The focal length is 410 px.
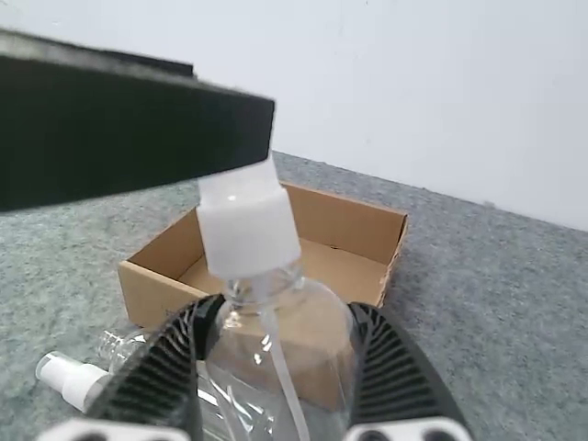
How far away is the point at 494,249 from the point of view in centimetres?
35.4

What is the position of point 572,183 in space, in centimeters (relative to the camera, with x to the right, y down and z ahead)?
(29.4, -4.2, 45.2)

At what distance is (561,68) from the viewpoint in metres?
0.402

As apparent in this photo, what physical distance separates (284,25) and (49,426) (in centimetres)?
45.9

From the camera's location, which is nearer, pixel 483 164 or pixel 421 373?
pixel 421 373

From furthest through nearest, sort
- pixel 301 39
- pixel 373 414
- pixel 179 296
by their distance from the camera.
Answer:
pixel 301 39 → pixel 179 296 → pixel 373 414

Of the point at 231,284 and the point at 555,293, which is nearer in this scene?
the point at 231,284

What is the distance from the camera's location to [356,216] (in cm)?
35.3

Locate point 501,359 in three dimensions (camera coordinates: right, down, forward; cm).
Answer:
(12.4, 8.6, 26.0)

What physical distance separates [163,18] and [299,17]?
20.0 centimetres

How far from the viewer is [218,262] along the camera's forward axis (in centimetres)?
10.0

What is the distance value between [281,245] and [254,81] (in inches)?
19.80

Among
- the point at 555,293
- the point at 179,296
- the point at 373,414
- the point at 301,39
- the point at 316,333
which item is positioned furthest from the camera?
the point at 301,39

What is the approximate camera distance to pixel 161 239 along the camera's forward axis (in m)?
0.296

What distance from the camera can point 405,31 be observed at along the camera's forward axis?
449mm

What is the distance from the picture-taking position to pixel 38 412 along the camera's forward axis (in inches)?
8.86

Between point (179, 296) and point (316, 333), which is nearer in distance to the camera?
point (316, 333)

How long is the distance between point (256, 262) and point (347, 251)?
0.954ft

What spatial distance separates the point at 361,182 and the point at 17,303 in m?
0.354

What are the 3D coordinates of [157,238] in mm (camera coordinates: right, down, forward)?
(-102, 12, 293)

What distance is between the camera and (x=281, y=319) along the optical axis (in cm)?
10.4

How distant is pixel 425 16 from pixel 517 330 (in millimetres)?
327

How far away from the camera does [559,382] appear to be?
247mm
